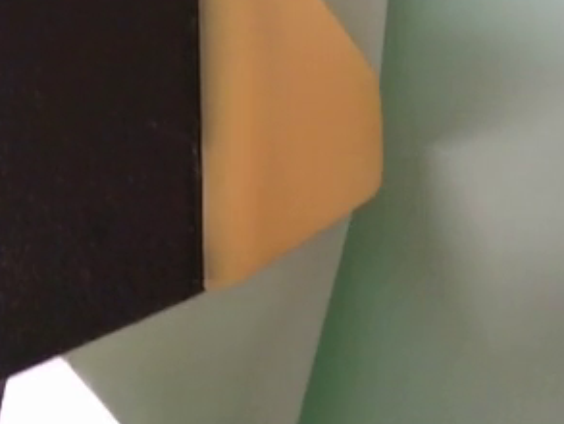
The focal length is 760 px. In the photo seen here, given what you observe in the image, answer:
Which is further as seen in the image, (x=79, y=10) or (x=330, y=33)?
(x=330, y=33)

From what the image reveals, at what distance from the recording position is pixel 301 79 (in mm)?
75

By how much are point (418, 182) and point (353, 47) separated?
33 millimetres

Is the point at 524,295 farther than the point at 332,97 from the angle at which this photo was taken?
Yes

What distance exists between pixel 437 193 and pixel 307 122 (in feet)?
0.137

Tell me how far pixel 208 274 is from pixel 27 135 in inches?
0.73

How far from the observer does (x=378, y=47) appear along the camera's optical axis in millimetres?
117

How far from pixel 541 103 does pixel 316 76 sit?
0.138 feet

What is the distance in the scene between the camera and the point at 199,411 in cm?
11.9

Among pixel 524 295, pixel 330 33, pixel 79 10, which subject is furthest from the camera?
pixel 524 295

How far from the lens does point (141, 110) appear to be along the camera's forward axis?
62mm

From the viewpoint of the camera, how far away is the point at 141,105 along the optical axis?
2.45 inches

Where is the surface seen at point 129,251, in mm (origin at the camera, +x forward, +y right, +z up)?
(61, -12, -3)

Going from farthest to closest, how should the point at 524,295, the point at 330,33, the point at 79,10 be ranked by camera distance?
1. the point at 524,295
2. the point at 330,33
3. the point at 79,10

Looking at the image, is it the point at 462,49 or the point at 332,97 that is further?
the point at 462,49

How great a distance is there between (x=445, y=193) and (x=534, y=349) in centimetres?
2.5

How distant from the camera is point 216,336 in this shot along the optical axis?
0.383 ft

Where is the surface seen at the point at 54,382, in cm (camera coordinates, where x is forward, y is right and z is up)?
(14.8, -4.6, -3.4)

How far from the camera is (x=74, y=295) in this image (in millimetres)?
59

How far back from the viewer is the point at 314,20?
78 millimetres

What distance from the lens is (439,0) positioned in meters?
0.115

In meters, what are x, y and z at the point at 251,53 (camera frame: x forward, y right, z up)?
(0.066, -0.003, 0.014)
